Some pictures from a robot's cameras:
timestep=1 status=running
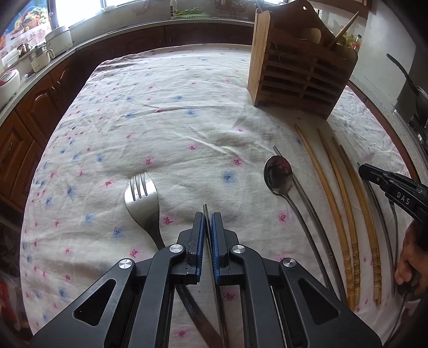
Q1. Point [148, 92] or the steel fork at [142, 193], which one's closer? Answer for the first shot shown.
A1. Of the steel fork at [142, 193] and point [148, 92], the camera is closer to the steel fork at [142, 193].

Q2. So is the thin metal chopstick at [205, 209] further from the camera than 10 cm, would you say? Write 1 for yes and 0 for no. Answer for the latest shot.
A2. 1

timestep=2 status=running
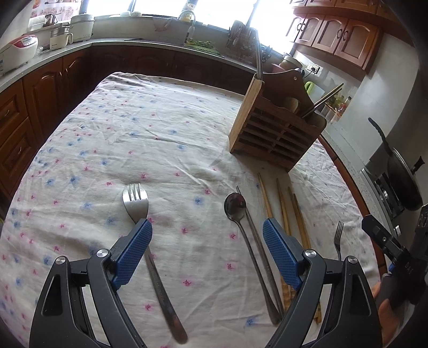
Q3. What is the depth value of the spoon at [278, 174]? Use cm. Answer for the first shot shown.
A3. The distance between the camera and the spoon at [278, 174] comes out to 13.9 cm.

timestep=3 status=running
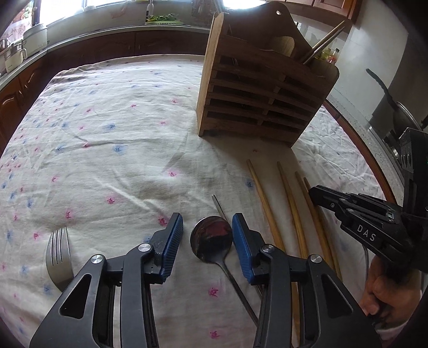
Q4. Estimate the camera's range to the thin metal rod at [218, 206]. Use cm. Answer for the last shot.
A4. Relative to the camera, the thin metal rod at [218, 206] sits at a depth of 14.1 cm.

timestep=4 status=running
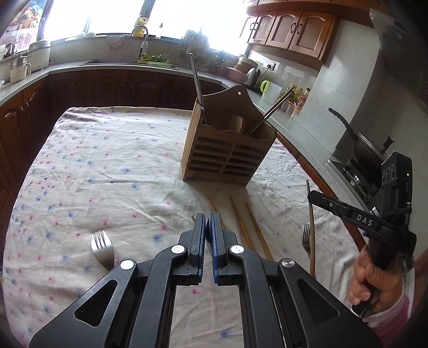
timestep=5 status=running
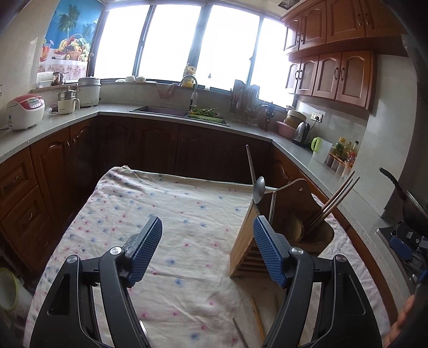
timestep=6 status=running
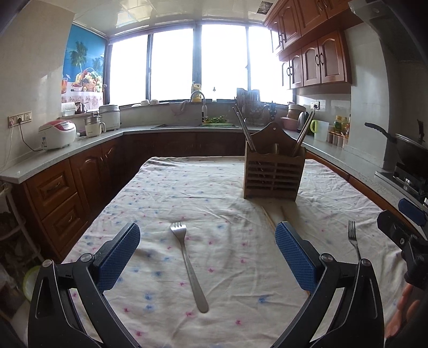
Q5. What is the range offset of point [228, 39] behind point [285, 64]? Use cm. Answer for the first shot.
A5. Along the optical axis, point [228, 39] is offset behind point [285, 64] by 71.1 cm.

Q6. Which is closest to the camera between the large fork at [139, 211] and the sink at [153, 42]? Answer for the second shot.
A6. For the large fork at [139, 211] versus the sink at [153, 42], closer to the camera is the large fork.

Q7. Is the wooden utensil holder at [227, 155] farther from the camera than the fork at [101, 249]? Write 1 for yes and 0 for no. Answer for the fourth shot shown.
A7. 1

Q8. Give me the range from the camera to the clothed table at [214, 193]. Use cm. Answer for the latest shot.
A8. The clothed table at [214, 193] sits 42.5 cm from the camera.

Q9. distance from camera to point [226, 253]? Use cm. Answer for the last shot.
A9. The distance between the lens and point [226, 253] is 23.9 cm.

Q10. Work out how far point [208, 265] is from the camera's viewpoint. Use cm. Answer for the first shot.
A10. The camera depth at point [208, 265] is 10.9 cm.

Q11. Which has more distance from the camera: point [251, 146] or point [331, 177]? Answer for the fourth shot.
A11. Comparing point [331, 177] with point [251, 146], the object at greater depth is point [331, 177].

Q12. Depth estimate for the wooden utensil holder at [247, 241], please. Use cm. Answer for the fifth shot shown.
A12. The depth of the wooden utensil holder at [247, 241] is 22.0 cm.

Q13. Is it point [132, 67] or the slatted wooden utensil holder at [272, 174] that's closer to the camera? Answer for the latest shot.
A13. Of point [132, 67] and the slatted wooden utensil holder at [272, 174], the shallower in depth is the slatted wooden utensil holder at [272, 174].

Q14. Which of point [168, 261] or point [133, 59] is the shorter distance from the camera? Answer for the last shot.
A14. Between point [133, 59] and point [168, 261], the nearer to the camera turns out to be point [168, 261].

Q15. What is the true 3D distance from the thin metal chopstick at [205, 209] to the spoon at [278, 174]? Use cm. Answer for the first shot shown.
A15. The segment joining the thin metal chopstick at [205, 209] and the spoon at [278, 174] has a length of 7.1 cm.

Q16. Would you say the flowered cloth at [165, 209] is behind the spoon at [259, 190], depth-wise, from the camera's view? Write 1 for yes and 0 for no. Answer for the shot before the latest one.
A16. 1

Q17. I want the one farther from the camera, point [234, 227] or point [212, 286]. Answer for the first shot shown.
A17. Seen from the camera, of point [234, 227] and point [212, 286] the further one is point [234, 227].

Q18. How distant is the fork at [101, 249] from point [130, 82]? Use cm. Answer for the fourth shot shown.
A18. Point [130, 82] and the fork at [101, 249] sit about 120.0 cm from each other.

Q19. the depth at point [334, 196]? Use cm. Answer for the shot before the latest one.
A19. From where the picture was taken, point [334, 196] is about 22.9 cm away.

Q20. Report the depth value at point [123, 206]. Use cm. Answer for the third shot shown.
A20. Point [123, 206] is at a depth of 12.2 cm.

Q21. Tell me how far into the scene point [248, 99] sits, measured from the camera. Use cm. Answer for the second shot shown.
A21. From where the picture was taken, point [248, 99] is about 25.8 cm away.

